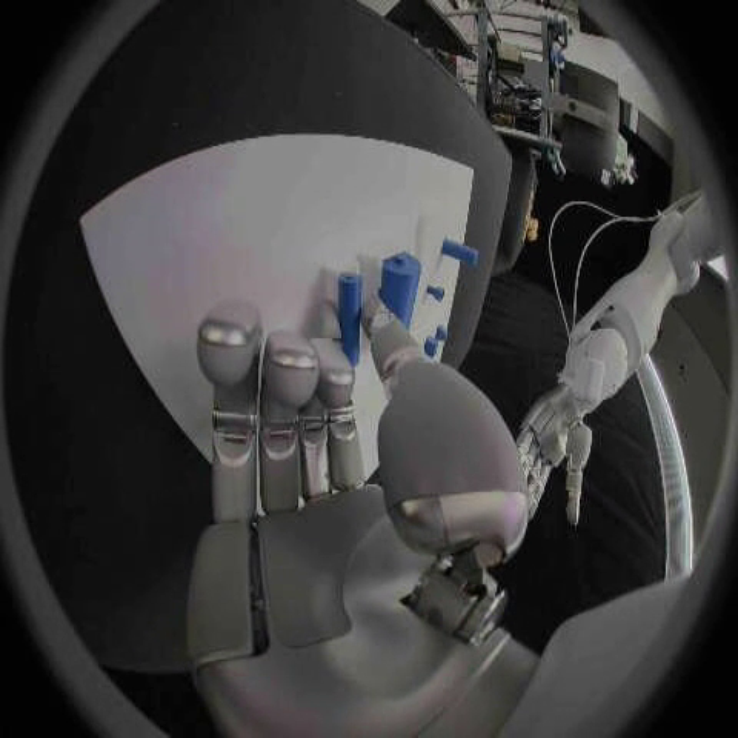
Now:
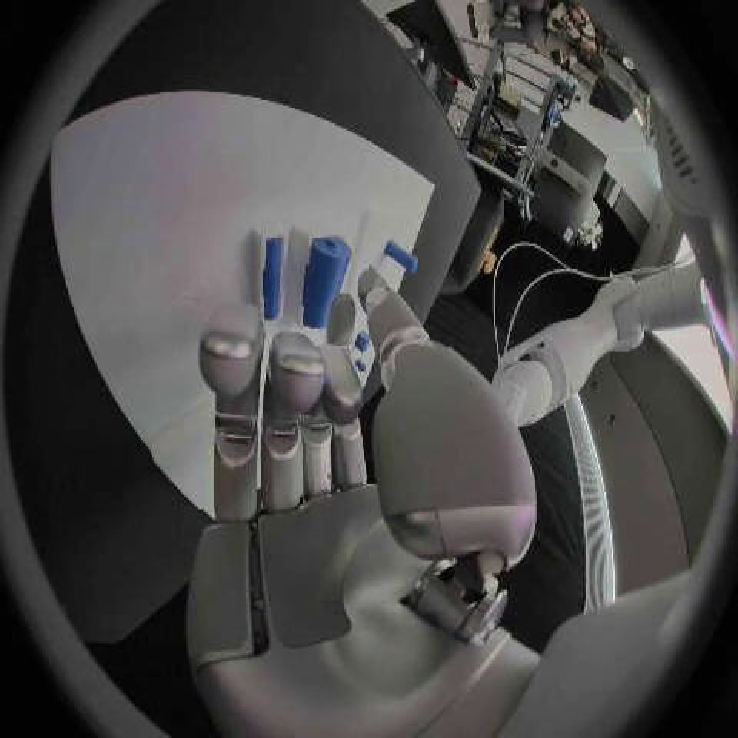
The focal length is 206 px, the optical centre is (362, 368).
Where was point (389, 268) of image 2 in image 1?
[447, 266]
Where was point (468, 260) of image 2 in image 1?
[512, 233]
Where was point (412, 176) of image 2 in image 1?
[451, 166]
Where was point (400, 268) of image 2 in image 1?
[457, 263]
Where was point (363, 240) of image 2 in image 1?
[421, 246]
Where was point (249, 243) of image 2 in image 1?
[321, 281]
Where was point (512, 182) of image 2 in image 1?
[538, 139]
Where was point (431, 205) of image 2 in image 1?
[474, 190]
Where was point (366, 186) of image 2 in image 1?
[416, 192]
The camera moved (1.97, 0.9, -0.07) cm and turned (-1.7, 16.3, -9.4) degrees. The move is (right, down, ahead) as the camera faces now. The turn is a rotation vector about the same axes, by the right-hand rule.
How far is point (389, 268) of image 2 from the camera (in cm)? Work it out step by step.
Match in image 1: (447, 266)
Lens distortion: too large to triangulate
Estimated depth: about 28.5 cm
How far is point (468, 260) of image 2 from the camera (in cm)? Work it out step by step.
Match in image 1: (512, 233)
Lens distortion: too large to triangulate
Estimated depth: about 119.6 cm
